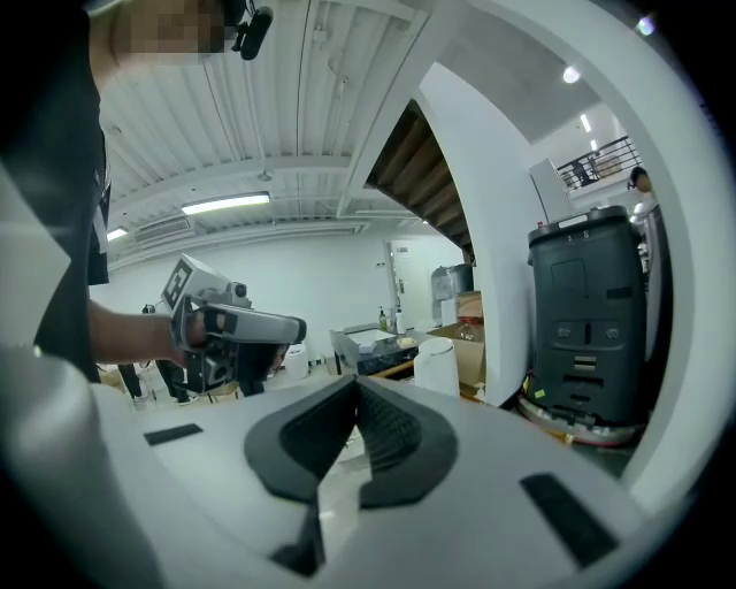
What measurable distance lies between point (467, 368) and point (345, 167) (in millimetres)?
2324

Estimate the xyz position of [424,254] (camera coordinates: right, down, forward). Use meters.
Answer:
(1.577, -0.935, 4.025)

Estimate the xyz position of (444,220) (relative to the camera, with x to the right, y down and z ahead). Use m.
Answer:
(1.286, -1.111, 2.384)

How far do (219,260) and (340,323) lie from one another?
273.7cm

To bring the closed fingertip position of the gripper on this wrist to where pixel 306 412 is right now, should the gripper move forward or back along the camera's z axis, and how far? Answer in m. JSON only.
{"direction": "back", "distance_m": 0.040}

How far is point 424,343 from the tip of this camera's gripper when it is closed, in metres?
0.637

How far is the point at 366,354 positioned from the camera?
830 millimetres

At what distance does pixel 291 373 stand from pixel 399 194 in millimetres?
3355

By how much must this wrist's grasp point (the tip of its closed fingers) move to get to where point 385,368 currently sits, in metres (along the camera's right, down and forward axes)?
(0.129, 0.302, 0.669)

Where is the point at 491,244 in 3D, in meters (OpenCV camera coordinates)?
(0.695, -0.258, 0.774)

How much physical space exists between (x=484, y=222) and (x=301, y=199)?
2.748 metres

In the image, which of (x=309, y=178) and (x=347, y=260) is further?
(x=347, y=260)

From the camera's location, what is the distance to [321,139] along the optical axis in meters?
1.536

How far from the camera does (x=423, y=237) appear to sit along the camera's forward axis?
13.418 feet

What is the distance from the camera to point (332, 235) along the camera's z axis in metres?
3.494

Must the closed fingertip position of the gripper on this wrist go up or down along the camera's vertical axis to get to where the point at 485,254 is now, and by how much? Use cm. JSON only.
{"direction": "up", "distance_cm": 25.2}

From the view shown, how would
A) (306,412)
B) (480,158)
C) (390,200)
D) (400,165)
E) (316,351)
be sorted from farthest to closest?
(316,351) > (390,200) > (400,165) > (480,158) > (306,412)

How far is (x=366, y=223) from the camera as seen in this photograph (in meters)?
3.298

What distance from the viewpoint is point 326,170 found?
1823mm

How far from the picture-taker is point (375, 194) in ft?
8.205

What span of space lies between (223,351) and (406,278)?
3.869m

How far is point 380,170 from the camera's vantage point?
2057 mm

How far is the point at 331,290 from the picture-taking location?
3403 mm

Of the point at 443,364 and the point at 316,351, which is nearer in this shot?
the point at 443,364

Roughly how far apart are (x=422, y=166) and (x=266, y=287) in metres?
3.195

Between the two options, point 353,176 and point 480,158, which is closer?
point 480,158

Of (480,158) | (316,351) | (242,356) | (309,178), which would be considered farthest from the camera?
(316,351)
